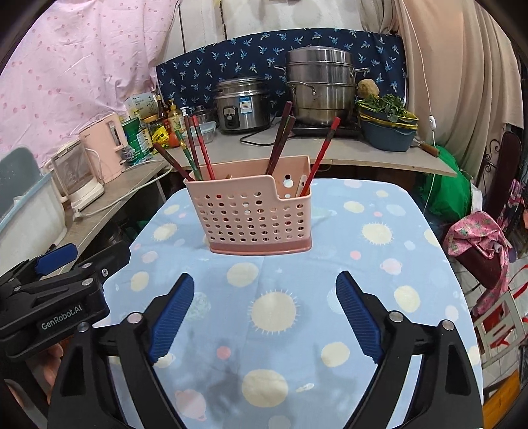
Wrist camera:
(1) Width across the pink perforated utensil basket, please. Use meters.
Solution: approx. 0.177 m
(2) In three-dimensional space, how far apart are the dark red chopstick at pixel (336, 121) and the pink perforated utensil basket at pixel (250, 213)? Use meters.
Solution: approx. 0.189 m
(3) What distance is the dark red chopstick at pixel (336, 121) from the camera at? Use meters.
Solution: approx. 0.261 m
